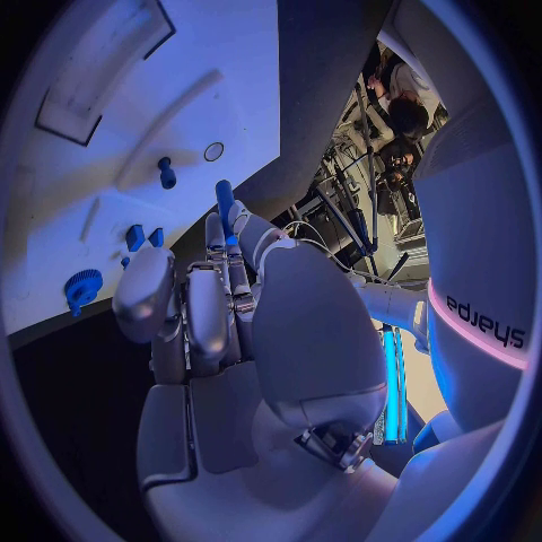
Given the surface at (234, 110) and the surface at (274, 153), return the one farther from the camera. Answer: The surface at (274, 153).
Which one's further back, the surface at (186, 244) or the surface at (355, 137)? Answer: The surface at (355, 137).
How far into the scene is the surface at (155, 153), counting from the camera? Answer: 8.7 cm.
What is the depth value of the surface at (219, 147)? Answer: 13.2 cm.
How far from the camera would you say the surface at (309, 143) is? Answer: 24.2 cm.
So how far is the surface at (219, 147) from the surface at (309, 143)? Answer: 19.2 cm.
